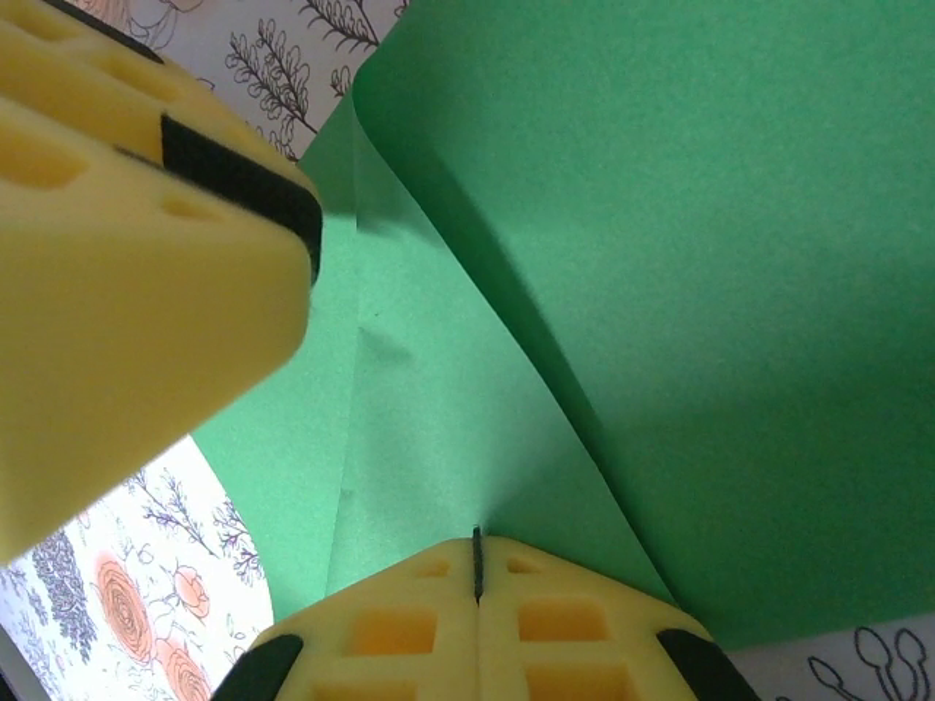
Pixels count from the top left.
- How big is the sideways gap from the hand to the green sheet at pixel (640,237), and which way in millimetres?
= right 20
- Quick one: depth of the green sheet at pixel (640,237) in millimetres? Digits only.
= 70
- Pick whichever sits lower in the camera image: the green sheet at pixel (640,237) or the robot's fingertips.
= the robot's fingertips
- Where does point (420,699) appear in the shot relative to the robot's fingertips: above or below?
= below
